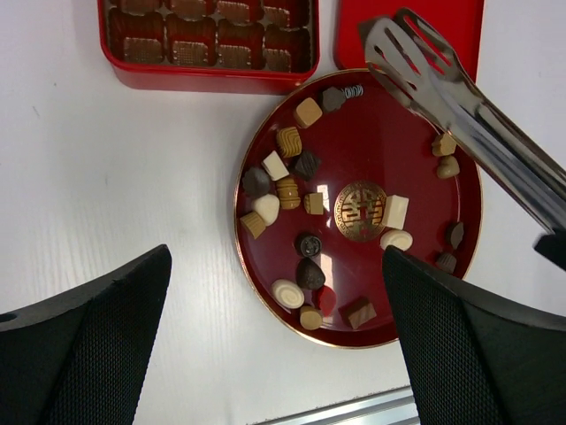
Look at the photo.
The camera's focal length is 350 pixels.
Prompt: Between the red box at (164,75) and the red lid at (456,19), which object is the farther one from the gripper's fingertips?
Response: The red lid.

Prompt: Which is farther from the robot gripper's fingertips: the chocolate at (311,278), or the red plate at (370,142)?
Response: The red plate.

